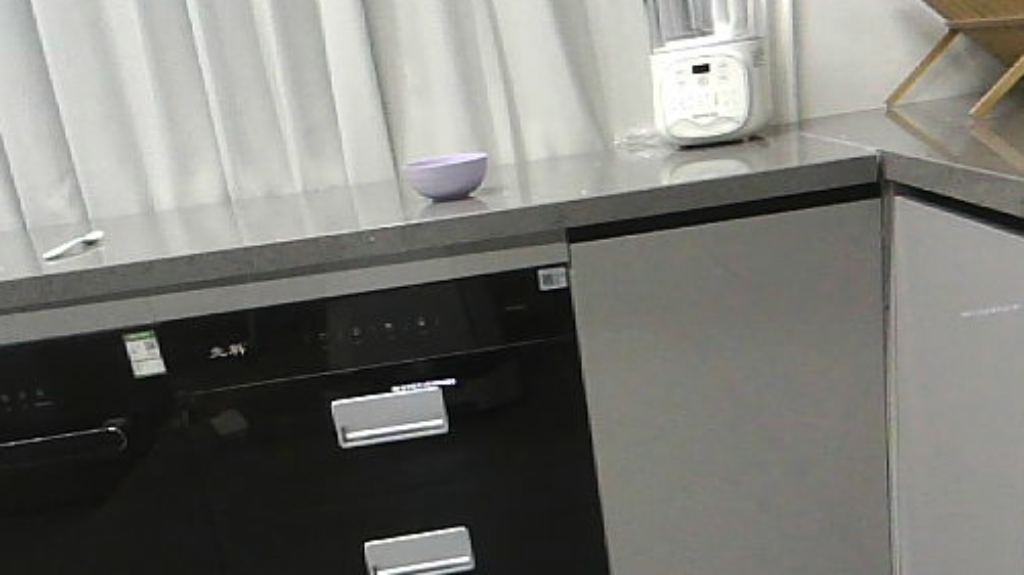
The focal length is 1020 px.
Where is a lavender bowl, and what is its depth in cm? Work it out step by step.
Position in the image: (445, 179)
Edge pixels: (407, 181), (484, 173)
Apparent size = √((484 - 407)² + (181 - 173)²) = 77 px
Physical size ≈ 11.7 cm
Distance = focal length · physical size / apparent size = 1020 · 11.7 / 77 = 155.0 cm
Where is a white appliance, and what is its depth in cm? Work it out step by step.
Position in the image: (703, 11)
Edge pixels: (653, 58), (767, 51)
Apparent size = √((767 - 653)² + (58 - 51)²) = 114 px
Physical size ≈ 19.3 cm
Distance = focal length · physical size / apparent size = 1020 · 19.3 / 114 = 172.7 cm
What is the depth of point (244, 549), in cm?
157.9
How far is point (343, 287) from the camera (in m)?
1.447
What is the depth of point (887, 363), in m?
1.545
